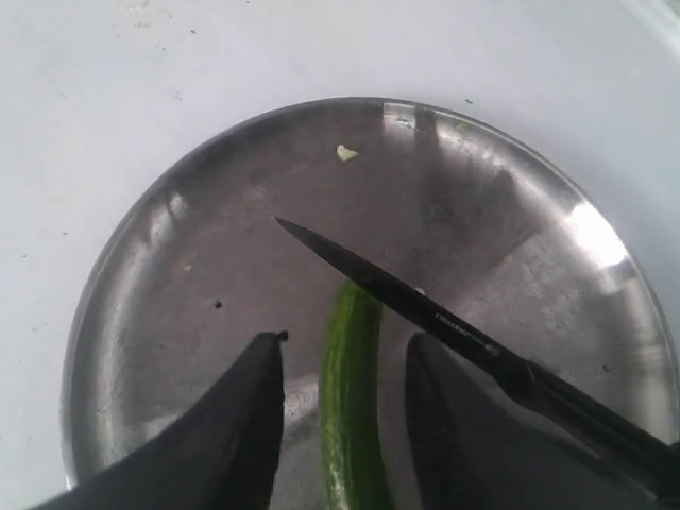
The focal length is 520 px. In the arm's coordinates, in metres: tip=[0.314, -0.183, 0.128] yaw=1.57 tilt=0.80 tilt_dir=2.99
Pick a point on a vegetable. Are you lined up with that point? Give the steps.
Vegetable: pixel (351, 415)
Going straight down, the gripper lands at: (301, 417)
Offset right in the image: about 0.018 m
Offset up in the image: about -0.001 m
Image right, in the arm's axes = (cos(yaw), sin(yaw)) = (cos(1.57), sin(1.57)) = (0.001, 1.000)
Image up, in the arm's axes = (-sin(yaw), cos(yaw)) = (-1.000, 0.001)
Move = offset right * image right + offset up * image up = 0.018 * (0.001, 1.000) + (-0.001) * (-1.000, 0.001) = (0.001, 0.018) m
New position = tip + move = (0.314, -0.183) + (0.001, 0.018) = (0.315, -0.165) m
Distance to move = sqrt(0.001^2 + 0.018^2) = 0.018 m
Lined up (within 0.02 m)? 0.018 < 0.02, so yes
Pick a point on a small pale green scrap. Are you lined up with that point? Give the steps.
Small pale green scrap: pixel (345, 154)
Going straight down, the gripper lands at: (301, 417)
Offset right in the image: about 0.019 m
Offset up in the image: about 0.131 m
Image right, in the arm's axes = (cos(yaw), sin(yaw)) = (cos(1.57), sin(1.57)) = (0.001, 1.000)
Image up, in the arm's axes = (-sin(yaw), cos(yaw)) = (-1.000, 0.001)
Move = offset right * image right + offset up * image up = 0.019 * (0.001, 1.000) + 0.131 * (-1.000, 0.001) = (-0.131, 0.019) m
New position = tip + move = (0.314, -0.183) + (-0.131, 0.019) = (0.183, -0.164) m
Distance to move = sqrt((-0.131)^2 + 0.019^2) = 0.132 m
Lined up (within 0.02 m)? 0.132 >= 0.02, so no
